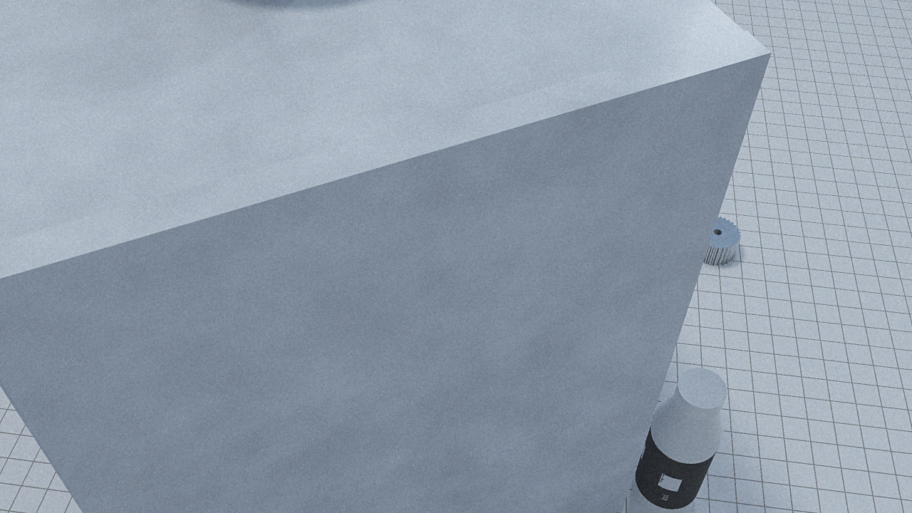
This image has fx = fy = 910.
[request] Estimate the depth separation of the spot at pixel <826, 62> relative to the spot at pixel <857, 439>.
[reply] Around 31.5 cm
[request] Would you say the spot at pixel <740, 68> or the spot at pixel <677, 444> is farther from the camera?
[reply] The spot at pixel <677, 444>
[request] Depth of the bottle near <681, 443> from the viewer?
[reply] Around 57.4 cm
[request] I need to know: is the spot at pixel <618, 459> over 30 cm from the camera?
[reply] Yes
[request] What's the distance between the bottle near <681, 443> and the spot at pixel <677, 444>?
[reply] Around 0.3 cm
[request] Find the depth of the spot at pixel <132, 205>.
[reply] Around 29.5 cm
